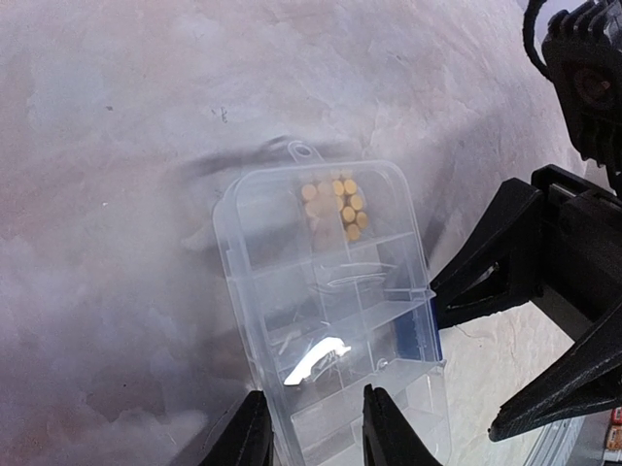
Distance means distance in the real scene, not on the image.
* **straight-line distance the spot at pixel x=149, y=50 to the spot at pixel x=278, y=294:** 9.1 cm
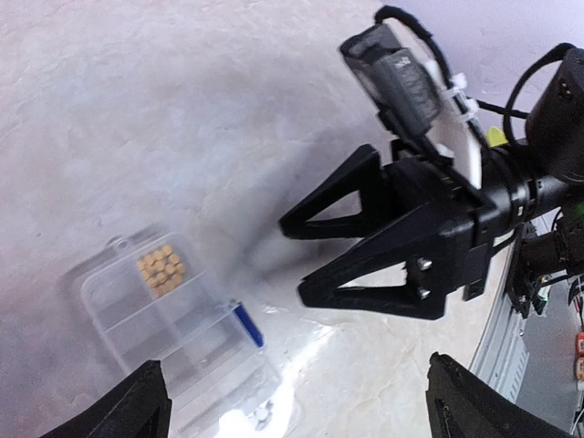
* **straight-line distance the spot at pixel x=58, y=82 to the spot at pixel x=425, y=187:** 23.7 cm
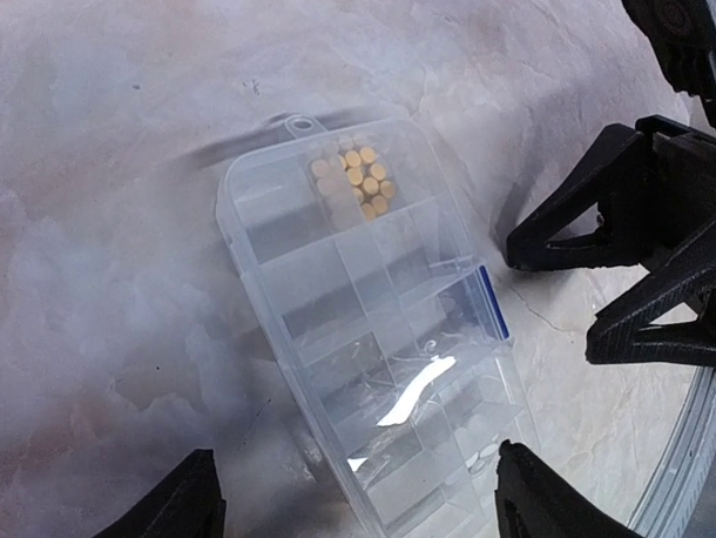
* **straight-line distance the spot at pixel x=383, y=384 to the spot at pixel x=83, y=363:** 8.6 cm
